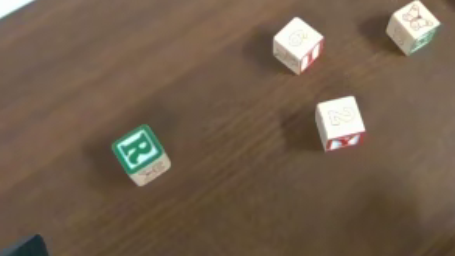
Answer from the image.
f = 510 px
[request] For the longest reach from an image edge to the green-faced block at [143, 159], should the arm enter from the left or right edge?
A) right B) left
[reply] A) right
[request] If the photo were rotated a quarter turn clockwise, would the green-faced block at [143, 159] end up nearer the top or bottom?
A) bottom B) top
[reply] B) top
